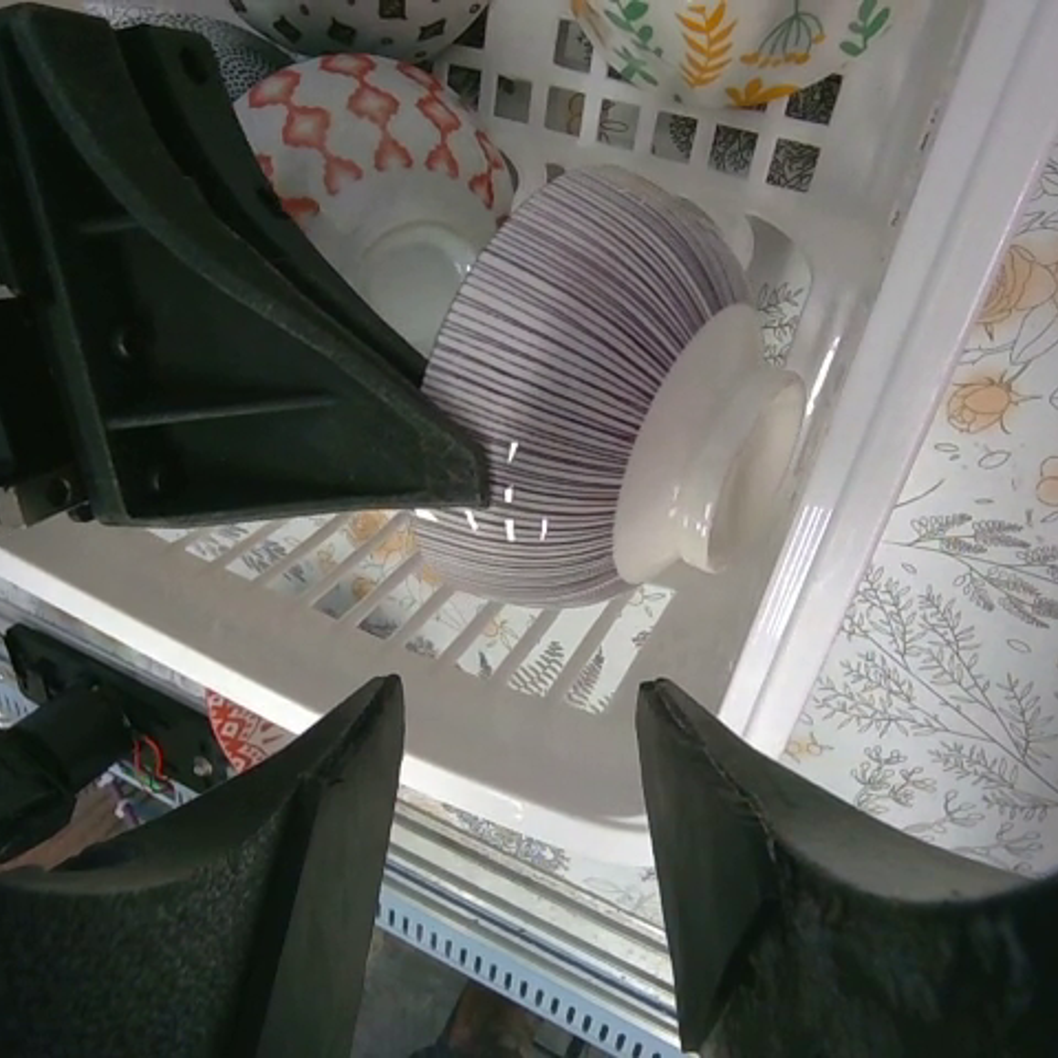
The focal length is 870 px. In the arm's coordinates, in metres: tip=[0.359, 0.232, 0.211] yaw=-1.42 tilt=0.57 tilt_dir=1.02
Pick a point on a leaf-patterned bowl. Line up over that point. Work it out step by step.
Leaf-patterned bowl: at (746, 38)
Going straight down, the gripper lands at: (605, 537)
Error right in the image ≈ -0.008 m (as if seen from straight overhead; perspective puts the point's pixel right of the landing spot)
Error up in the image ≈ 0.092 m
Image right, in the arm's axes = (cos(yaw), sin(yaw)) = (cos(-1.42), sin(-1.42)) = (0.150, -0.989)
Image up, in the arm's axes = (-sin(yaw), cos(yaw)) = (0.989, 0.150)
Move = error right × image right + error up × image up = -0.008 × (0.150, -0.989) + 0.092 × (0.989, 0.150) = (0.090, 0.022) m
Target = tip + move = (0.359, 0.232) + (0.090, 0.022) = (0.449, 0.254) m
Distance to move = √(0.090² + 0.022²) = 0.093 m
Lined up before the move (within 0.02 m)? 0.093 ≥ 0.02, so no
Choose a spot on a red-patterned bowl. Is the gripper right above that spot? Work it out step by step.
Red-patterned bowl: at (384, 137)
Going straight down, the gripper lands at: (605, 537)
Error right in the image ≈ -0.099 m
Error up in the image ≈ 0.069 m
Image right, in the arm's axes = (cos(yaw), sin(yaw)) = (cos(-1.42), sin(-1.42)) = (0.150, -0.989)
Image up, in the arm's axes = (-sin(yaw), cos(yaw)) = (0.989, 0.150)
Move = error right × image right + error up × image up = -0.099 × (0.150, -0.989) + 0.069 × (0.989, 0.150) = (0.053, 0.108) m
Target = tip + move = (0.359, 0.232) + (0.053, 0.108) = (0.412, 0.340) m
Distance to move = √(0.053² + 0.108²) = 0.120 m
Lined up (within 0.02 m)? 0.120 ≥ 0.02, so no
